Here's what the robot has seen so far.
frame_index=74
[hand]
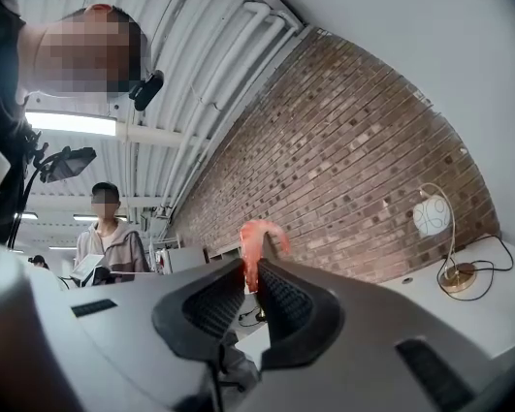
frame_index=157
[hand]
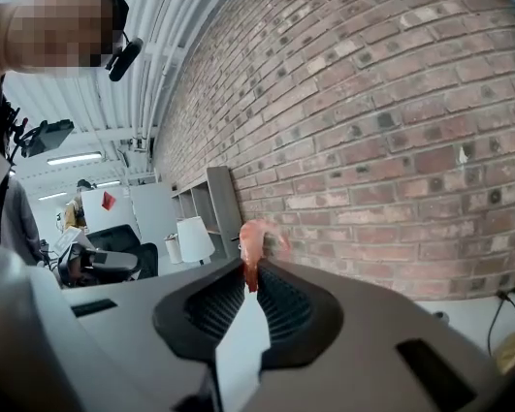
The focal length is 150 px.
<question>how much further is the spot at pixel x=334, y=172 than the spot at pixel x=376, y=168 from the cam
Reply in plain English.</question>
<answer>Around 8.2 centimetres, I think.</answer>
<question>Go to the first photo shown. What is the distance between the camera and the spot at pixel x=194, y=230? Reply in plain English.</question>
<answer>Somewhere near 224.8 centimetres.</answer>
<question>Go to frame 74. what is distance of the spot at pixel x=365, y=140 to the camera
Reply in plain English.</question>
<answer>62.6 centimetres, roughly.</answer>
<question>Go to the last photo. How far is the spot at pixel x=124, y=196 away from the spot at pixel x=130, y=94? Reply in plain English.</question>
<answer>132.1 centimetres</answer>
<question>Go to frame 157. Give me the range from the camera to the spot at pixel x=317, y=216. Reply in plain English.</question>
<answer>That's 45.8 centimetres.</answer>
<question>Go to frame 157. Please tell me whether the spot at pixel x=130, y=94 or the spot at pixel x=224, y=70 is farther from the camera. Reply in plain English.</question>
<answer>The spot at pixel x=130, y=94 is more distant.</answer>
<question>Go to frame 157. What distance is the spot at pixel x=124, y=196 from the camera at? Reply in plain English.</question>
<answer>It's roughly 118.9 centimetres from the lens.</answer>
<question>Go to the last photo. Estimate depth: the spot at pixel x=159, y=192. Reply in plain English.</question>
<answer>Depth: 140.6 centimetres.</answer>
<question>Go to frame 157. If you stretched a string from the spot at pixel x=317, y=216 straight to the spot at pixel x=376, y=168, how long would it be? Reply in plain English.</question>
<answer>22.5 centimetres</answer>
